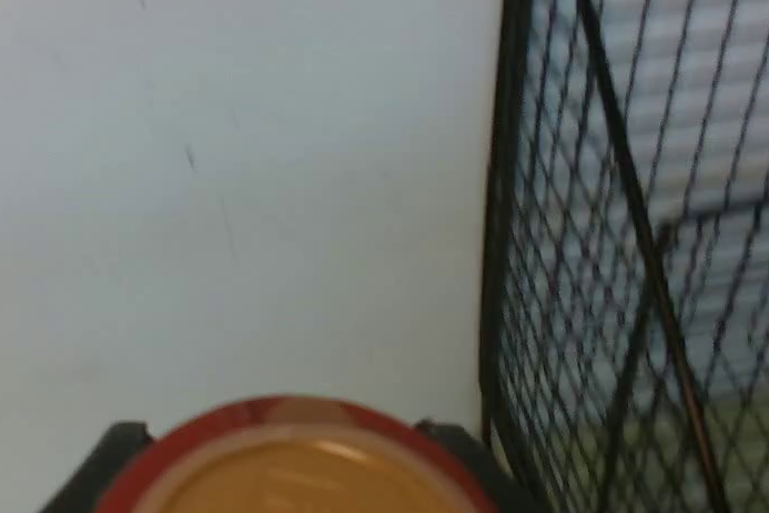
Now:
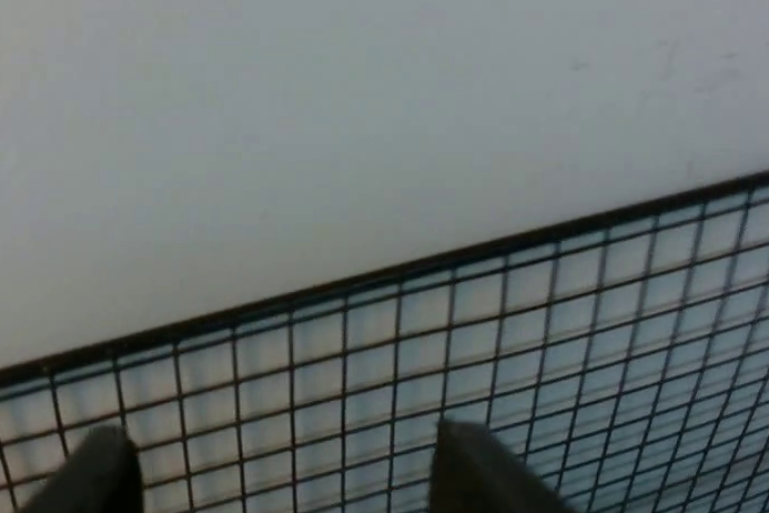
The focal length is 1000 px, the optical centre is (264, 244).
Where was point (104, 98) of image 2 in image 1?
out of view
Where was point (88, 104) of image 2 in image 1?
out of view
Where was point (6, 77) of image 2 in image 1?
out of view
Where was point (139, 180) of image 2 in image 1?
out of view
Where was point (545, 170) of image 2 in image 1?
out of view
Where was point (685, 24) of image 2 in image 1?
out of view
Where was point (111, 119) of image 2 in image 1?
out of view
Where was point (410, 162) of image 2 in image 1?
out of view
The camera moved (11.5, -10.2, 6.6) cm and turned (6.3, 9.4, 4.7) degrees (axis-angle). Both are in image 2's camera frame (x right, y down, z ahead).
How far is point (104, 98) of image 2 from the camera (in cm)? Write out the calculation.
Match in image 1: out of view, so can't triangulate
Depth ~ 31.1 cm
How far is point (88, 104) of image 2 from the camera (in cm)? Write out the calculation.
Match in image 1: out of view, so can't triangulate
Depth ~ 31.1 cm
